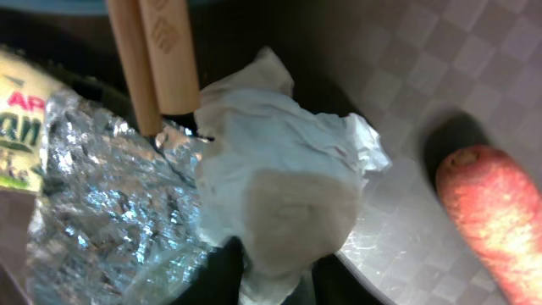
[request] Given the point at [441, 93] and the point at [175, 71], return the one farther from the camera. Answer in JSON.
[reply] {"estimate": "point at [441, 93]"}
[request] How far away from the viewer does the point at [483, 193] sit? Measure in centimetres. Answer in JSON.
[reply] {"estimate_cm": 8.8}
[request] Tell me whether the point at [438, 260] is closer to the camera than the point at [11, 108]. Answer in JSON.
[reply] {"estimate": false}
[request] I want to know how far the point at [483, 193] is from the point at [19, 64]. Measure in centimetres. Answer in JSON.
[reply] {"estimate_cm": 16.6}
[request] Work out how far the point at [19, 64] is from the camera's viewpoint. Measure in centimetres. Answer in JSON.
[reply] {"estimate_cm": 9.9}
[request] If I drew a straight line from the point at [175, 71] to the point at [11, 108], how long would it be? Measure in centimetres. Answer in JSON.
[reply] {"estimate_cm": 9.4}
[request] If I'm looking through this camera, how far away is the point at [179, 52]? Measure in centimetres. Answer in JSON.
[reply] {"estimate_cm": 4.8}
